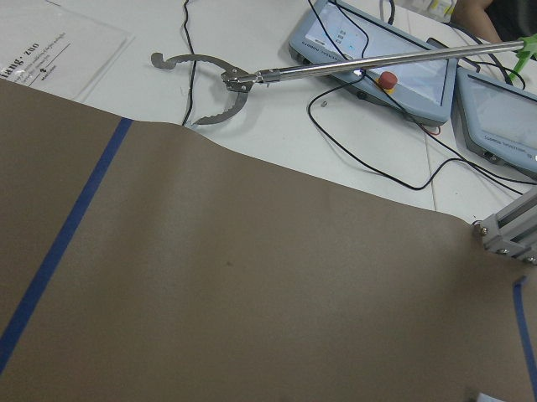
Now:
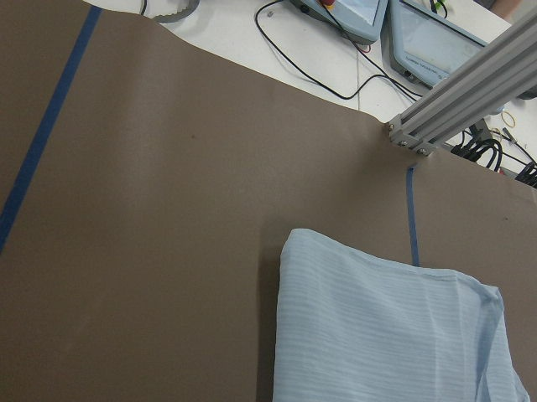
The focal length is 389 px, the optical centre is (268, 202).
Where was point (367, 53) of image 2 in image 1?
[437, 135]
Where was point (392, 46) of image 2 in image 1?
[466, 125]
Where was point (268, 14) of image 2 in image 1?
[322, 104]
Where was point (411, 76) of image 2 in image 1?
[493, 157]
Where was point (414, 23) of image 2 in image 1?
[488, 97]
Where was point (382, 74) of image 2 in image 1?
[457, 157]
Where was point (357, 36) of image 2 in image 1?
[423, 118]
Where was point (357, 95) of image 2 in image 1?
[431, 184]
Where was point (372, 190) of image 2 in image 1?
[470, 320]
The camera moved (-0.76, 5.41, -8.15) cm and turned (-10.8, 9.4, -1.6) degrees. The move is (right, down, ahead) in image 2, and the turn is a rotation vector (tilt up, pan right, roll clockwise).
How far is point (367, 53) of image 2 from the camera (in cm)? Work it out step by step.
In image 1: (437, 135)
Lens distortion: small
Corrected for the turn = (437, 135) rotated by (10.8, -9.4, 1.6) degrees = (374, 66)
Shift in y = 66 - 53 = 13 px
Pixels from centre = 66 - 202 = -136 px
Depth = (focal length * move down - pixels from centre * move ahead) / shift = (389 * 5.41 - (-136) * (-8.15)) / 13 = (2104.49 - 1108.4) / 13 = 996.09 / 13 = 76.6 cm
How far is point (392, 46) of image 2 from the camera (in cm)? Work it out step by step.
In image 1: (466, 125)
Lens distortion: small
Corrected for the turn = (466, 125) rotated by (10.8, -9.4, 1.6) degrees = (402, 58)
Shift in y = 58 - 46 = 12 px
Pixels from centre = 58 - 202 = -144 px
Depth = (focal length * move down - pixels from centre * move ahead) / shift = (389 * 5.41 - (-144) * (-8.15)) / 12 = (2104.49 - 1173.6) / 12 = 930.89 / 12 = 77.6 cm
